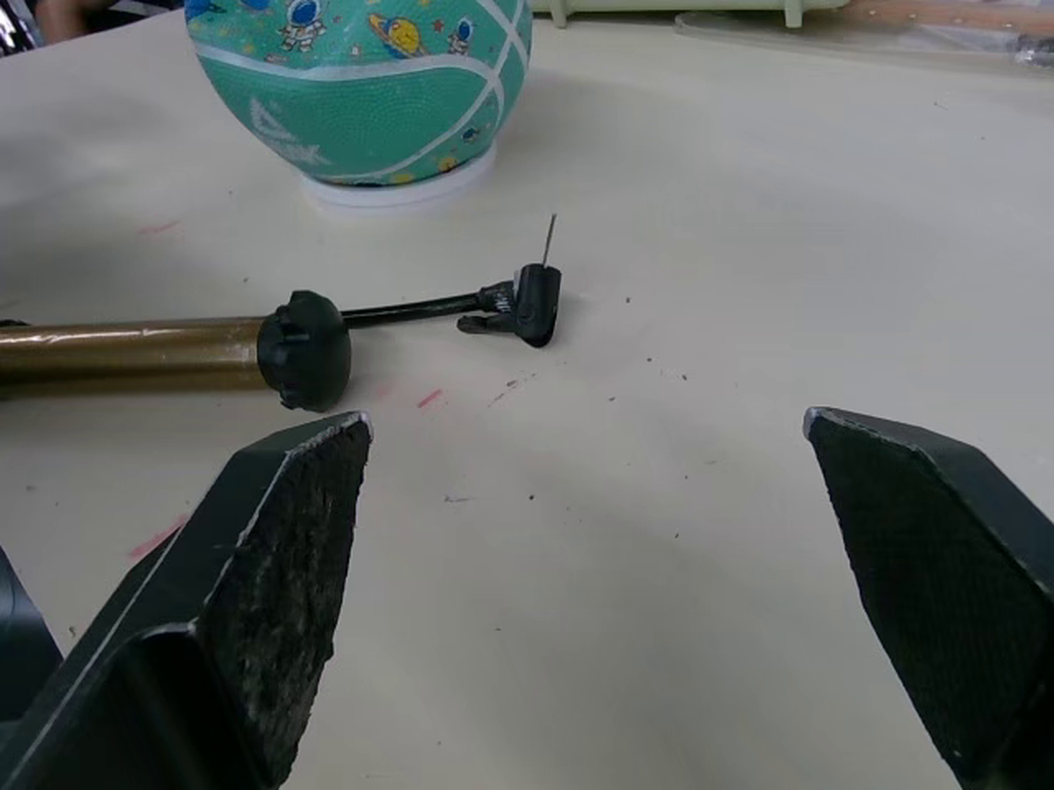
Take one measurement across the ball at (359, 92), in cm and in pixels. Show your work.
True size ≈ 15.0 cm
Edge pixels: (218, 92), (517, 92)
Size in pixels = 517 − 218 = 299 px
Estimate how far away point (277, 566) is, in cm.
6.8
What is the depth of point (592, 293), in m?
0.28
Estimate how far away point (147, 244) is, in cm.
35.1
